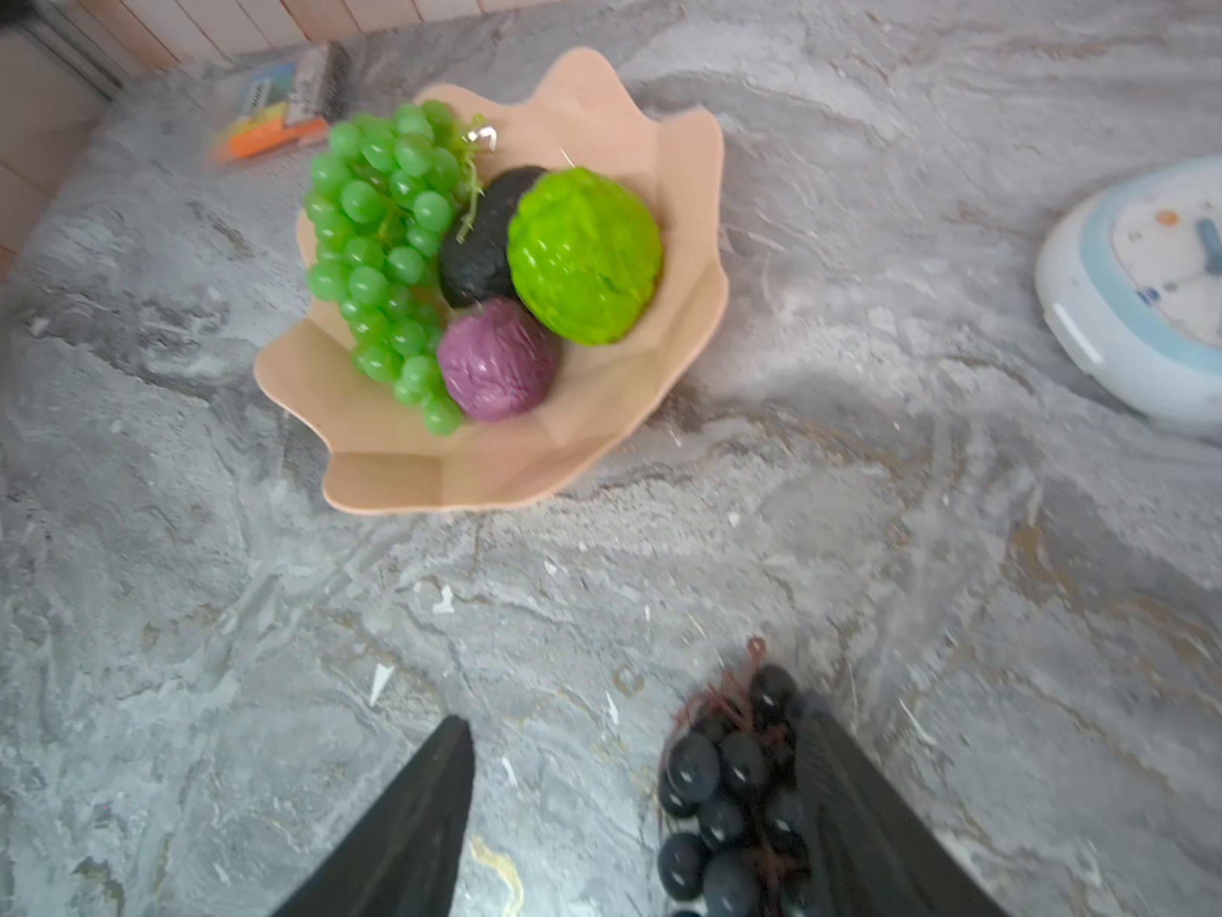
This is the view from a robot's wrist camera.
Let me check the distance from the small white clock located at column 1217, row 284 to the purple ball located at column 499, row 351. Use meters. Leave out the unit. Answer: 0.291
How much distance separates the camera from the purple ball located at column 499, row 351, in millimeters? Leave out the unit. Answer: 244
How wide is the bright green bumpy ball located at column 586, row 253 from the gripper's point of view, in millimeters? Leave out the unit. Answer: 72
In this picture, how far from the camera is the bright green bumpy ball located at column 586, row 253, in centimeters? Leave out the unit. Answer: 23.0
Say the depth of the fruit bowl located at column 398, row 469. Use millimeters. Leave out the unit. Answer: 251
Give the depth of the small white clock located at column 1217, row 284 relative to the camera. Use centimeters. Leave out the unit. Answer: 19.5
